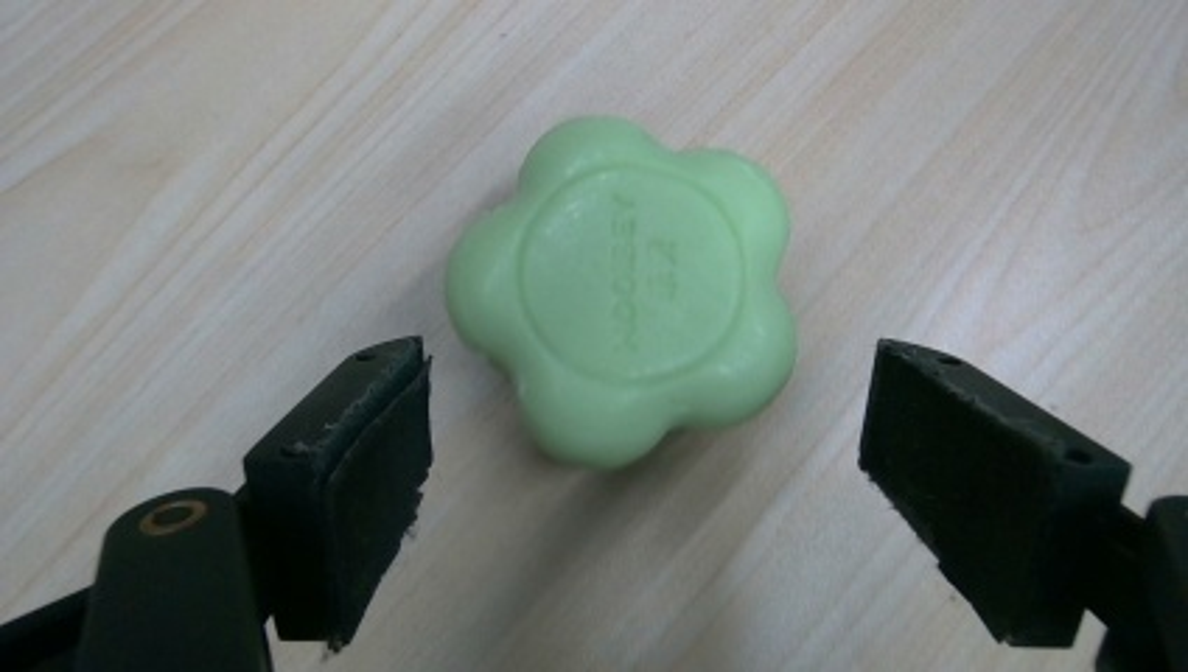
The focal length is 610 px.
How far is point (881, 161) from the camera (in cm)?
14.4
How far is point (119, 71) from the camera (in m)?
0.145
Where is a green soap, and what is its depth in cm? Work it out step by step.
Pixel: (612, 287)
Edges: (536, 145), (733, 420)
Span in the image = √((733 − 536)² + (420 − 145)²) = 338 px
Actual span ≈ 6.0 cm
Distance from the camera = focal length × actual span / span in the image = 610 × 6.0 / 338 = 10.8 cm
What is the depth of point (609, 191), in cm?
10.5
